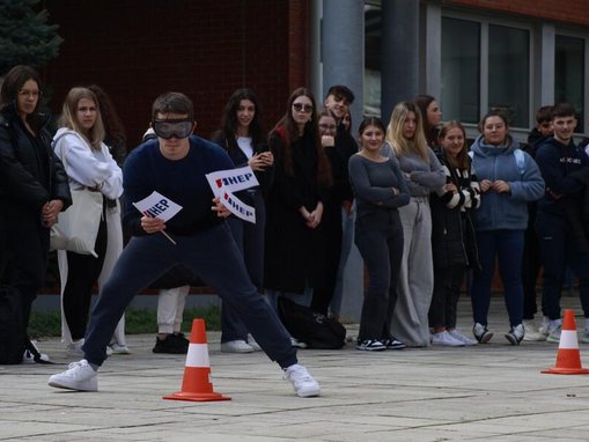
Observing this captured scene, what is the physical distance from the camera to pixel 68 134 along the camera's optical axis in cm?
1285

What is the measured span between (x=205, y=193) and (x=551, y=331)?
6.33 m

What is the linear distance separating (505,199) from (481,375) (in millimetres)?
3550

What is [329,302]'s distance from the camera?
14.2 metres

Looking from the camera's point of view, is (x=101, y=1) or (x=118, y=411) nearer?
(x=118, y=411)

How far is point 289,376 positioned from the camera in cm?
977

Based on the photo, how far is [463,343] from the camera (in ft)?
47.9

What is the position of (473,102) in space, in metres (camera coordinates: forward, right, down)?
(24.69, 2.49, -1.64)

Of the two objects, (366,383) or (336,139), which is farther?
(336,139)

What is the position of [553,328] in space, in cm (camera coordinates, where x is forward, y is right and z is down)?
(1534, 223, 92)

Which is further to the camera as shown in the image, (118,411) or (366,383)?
(366,383)

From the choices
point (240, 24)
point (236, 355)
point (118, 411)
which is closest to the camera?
point (118, 411)

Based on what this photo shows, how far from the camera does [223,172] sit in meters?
9.65

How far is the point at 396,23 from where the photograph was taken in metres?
18.2

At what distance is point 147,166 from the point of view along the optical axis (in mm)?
9790

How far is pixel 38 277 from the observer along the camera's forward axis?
477 inches

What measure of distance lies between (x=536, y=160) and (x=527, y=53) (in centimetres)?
1039

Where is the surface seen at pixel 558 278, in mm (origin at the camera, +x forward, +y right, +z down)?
(15130, 2241, 487)

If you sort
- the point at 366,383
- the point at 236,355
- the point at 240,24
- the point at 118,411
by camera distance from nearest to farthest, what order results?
the point at 118,411, the point at 366,383, the point at 236,355, the point at 240,24

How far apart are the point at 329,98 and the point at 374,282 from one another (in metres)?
1.69

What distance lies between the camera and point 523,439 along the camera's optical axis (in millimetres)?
7833

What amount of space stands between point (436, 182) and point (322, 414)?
5.45 meters

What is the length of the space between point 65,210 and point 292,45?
26.9 feet
